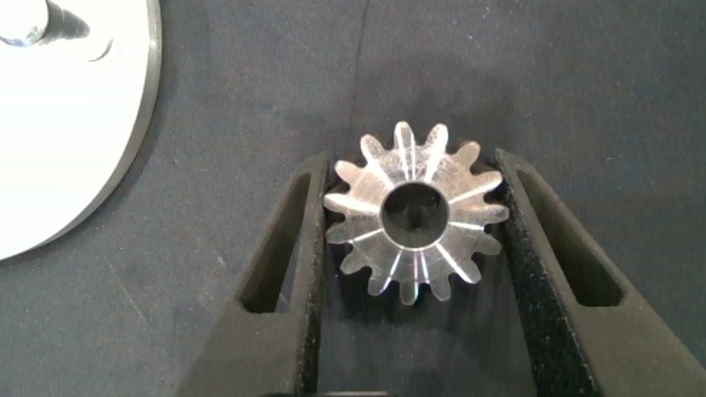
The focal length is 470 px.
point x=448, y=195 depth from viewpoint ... 10.4cm
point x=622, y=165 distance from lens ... 12.0cm
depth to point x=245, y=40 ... 12.9cm
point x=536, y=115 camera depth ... 12.1cm
